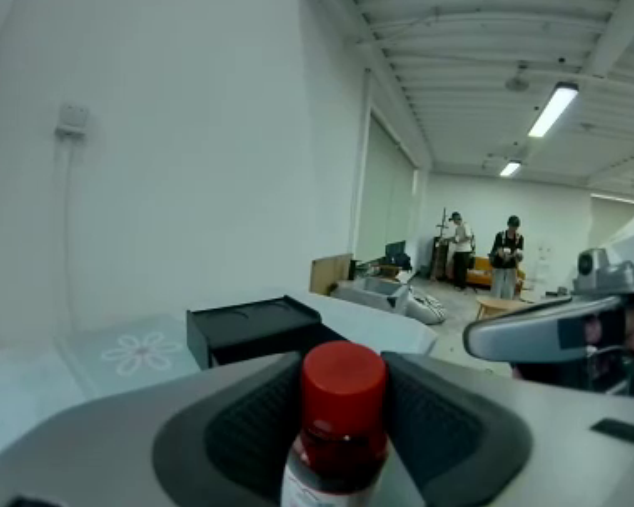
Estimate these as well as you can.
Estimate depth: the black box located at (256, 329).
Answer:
Around 0.459 m
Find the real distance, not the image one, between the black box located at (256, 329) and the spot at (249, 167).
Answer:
Around 0.808 m
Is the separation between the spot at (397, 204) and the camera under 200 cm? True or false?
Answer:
False
